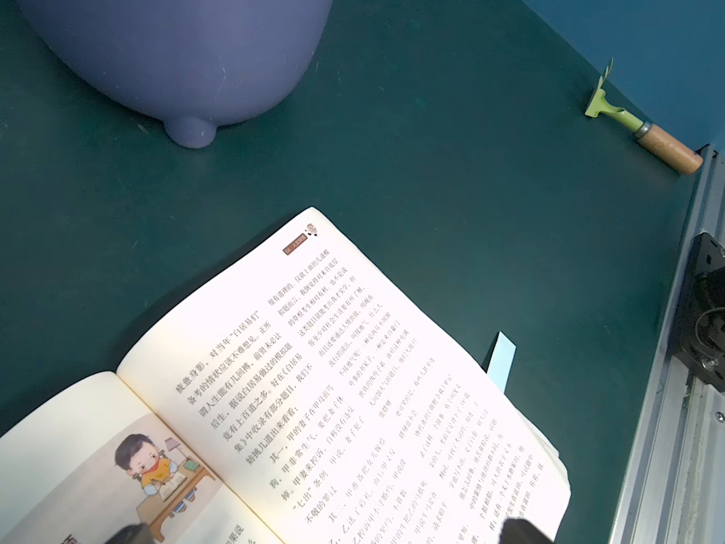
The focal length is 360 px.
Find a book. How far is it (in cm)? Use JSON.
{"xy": [321, 462], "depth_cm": 19.7}
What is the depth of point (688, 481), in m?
0.30
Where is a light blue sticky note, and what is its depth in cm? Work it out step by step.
Position in the image: (503, 353)
Edges: (495, 383), (508, 338)
Size in the image = √((508 - 495)² + (383 - 338)²) = 47 px
Actual size ≈ 3.7 cm
Depth = focal length × actual size / size in the image = 360 × 3.7 / 47 = 28.3 cm
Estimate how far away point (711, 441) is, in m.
0.32
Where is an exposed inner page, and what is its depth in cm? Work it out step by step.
Position in the image: (350, 422)
Edges: (271, 527), (456, 344)
Size in the image = √((456 - 271)² + (527 - 344)²) = 260 px
Actual size ≈ 16.3 cm
Depth = focal length × actual size / size in the image = 360 × 16.3 / 260 = 22.6 cm
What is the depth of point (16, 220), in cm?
19.7
